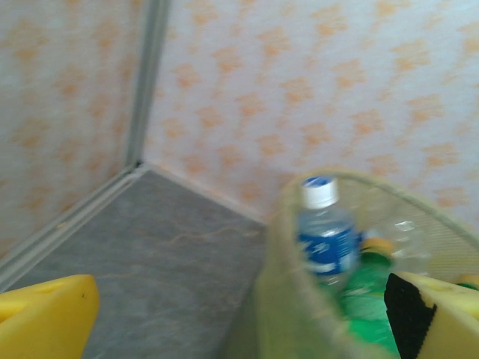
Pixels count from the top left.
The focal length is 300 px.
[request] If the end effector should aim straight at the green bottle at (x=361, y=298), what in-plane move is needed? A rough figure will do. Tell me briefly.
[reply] Just 10 cm right and 12 cm down.
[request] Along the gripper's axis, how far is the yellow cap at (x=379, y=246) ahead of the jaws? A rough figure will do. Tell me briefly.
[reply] Around 16 cm to go.
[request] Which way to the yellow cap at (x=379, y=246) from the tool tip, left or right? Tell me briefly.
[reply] My answer: right.
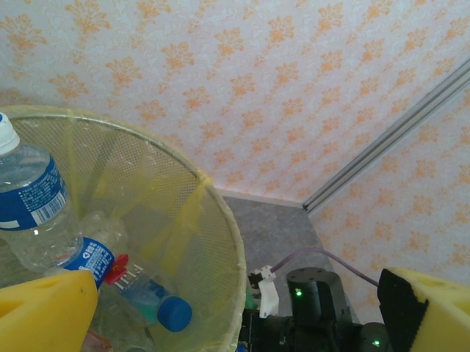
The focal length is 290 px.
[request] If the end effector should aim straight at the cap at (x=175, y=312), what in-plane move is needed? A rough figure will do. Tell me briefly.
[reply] Just 6 cm left and 17 cm down.
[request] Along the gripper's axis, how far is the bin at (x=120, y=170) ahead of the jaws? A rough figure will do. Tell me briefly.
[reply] Around 23 cm to go.
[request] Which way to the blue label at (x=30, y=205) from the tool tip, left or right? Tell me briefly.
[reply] My answer: left.
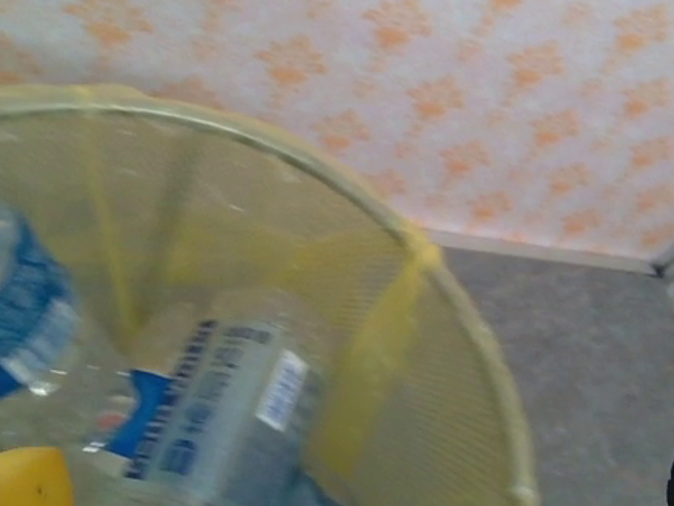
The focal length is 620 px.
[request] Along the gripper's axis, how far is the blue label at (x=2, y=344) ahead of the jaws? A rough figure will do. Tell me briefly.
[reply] Around 9 cm to go.
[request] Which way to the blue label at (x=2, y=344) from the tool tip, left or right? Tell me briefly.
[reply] My answer: left.
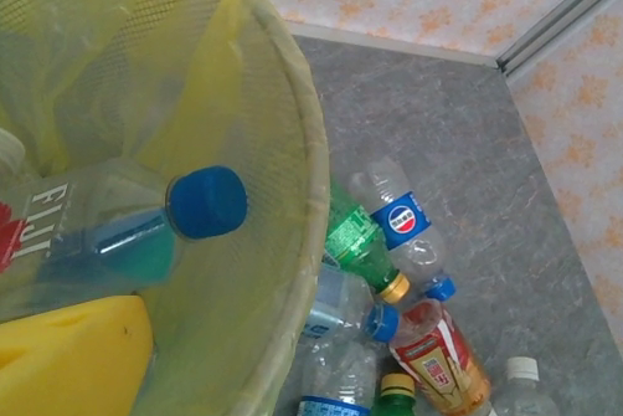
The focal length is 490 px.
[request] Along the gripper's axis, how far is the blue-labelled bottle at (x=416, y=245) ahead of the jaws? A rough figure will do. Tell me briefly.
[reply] Around 32 cm to go.
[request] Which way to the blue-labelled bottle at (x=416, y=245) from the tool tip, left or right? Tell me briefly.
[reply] My answer: right.
